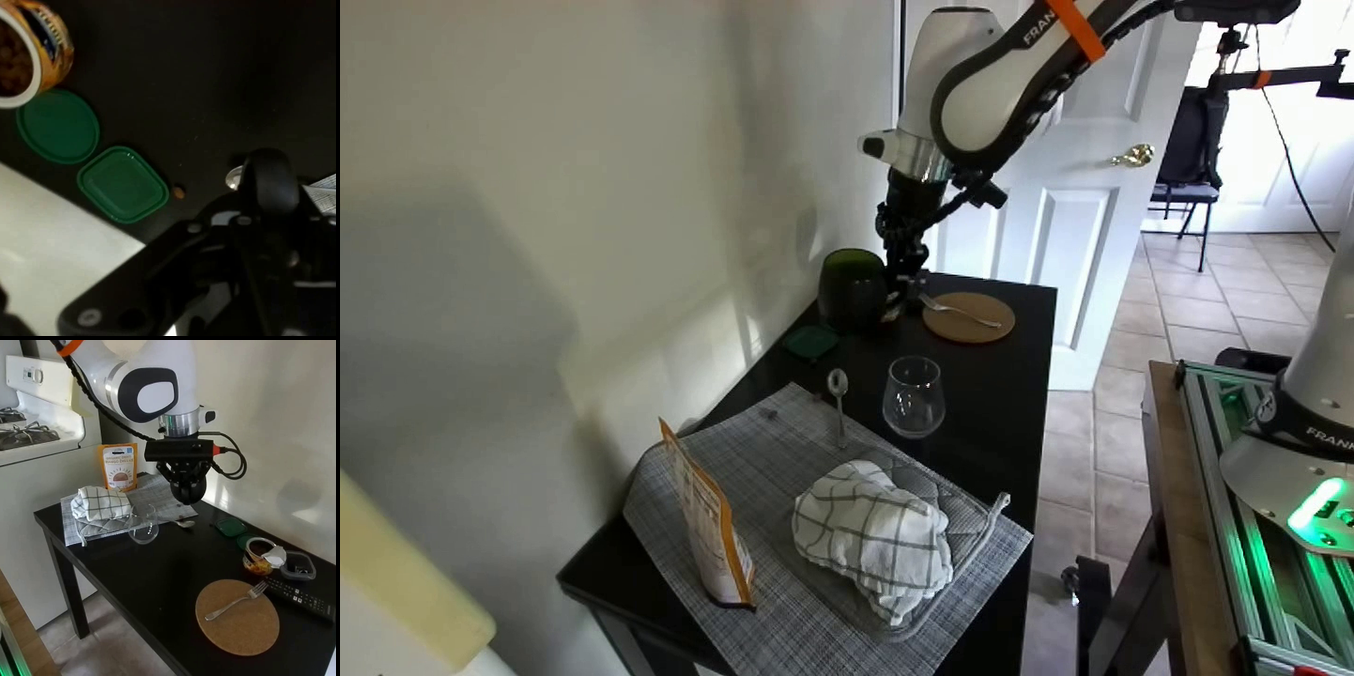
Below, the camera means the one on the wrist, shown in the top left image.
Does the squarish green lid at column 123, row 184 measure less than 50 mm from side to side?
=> no
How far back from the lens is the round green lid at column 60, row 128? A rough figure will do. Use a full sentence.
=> From where the picture was taken, the round green lid at column 60, row 128 is about 368 mm away.
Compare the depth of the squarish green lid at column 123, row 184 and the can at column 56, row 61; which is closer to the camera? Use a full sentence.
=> When the squarish green lid at column 123, row 184 and the can at column 56, row 61 are compared by distance to the camera, the closer is the can.
